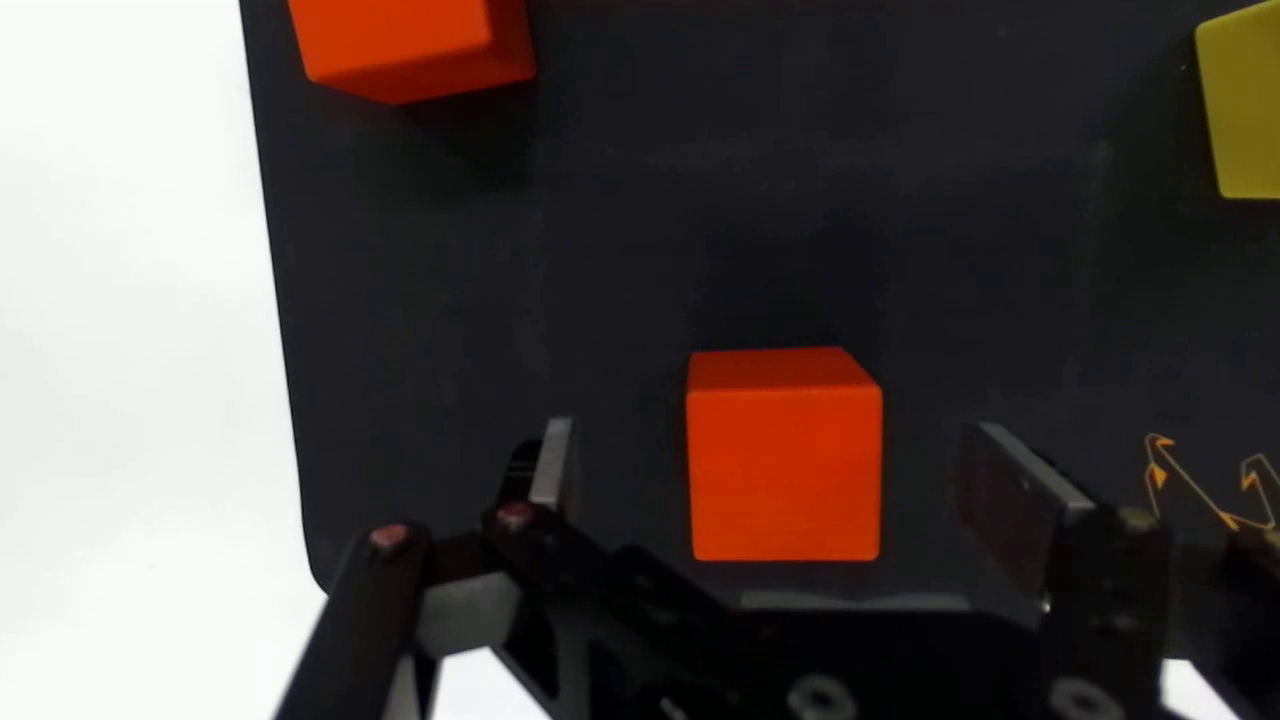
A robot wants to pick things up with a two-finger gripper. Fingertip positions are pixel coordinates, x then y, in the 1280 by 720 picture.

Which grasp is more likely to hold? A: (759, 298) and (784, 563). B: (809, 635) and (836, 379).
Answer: A

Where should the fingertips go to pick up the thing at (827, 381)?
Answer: [[656, 440], [896, 434]]

